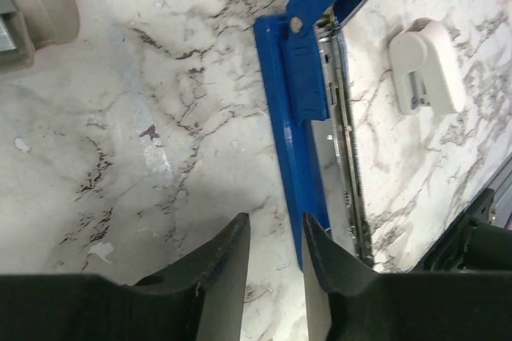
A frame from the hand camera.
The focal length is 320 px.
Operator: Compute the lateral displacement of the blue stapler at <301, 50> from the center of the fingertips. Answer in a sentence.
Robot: In the left-right direction, the blue stapler at <301, 50> is displaced from the claw by 0.012 m to the right.
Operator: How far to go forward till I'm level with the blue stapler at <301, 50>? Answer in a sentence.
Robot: For the fingertips to be even with the blue stapler at <301, 50>, the arm must advance 0.048 m.
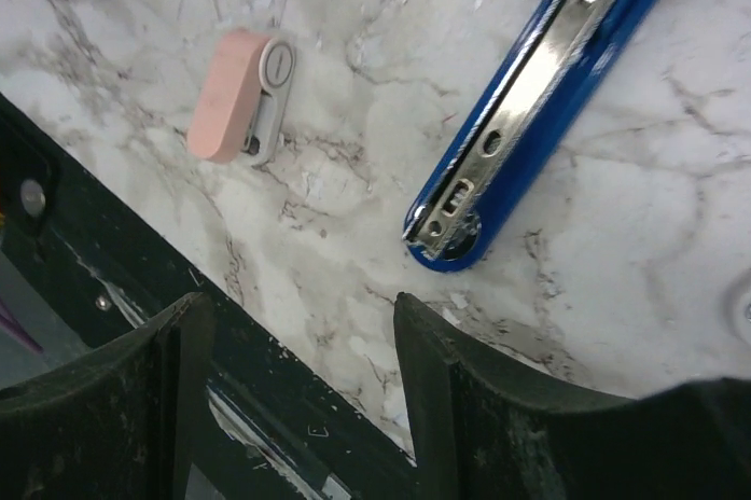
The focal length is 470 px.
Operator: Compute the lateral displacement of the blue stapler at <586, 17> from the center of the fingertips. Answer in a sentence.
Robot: In the left-right direction, the blue stapler at <586, 17> is displaced from the claw by 0.090 m to the right.
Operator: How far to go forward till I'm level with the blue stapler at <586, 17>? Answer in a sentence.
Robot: For the fingertips to be even with the blue stapler at <586, 17>, the arm must advance 0.066 m.
